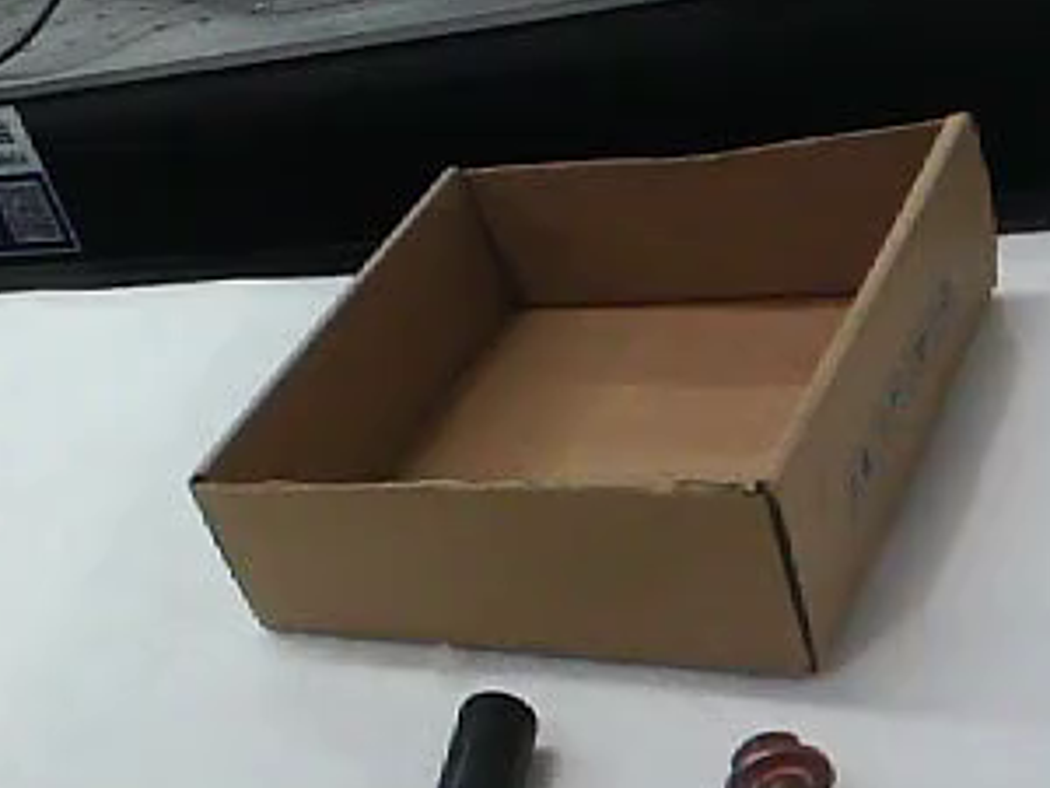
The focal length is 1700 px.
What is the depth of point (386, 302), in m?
0.479
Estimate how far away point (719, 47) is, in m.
0.537
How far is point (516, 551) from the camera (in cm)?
37.7
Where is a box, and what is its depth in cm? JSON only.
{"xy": [607, 418], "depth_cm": 46.4}
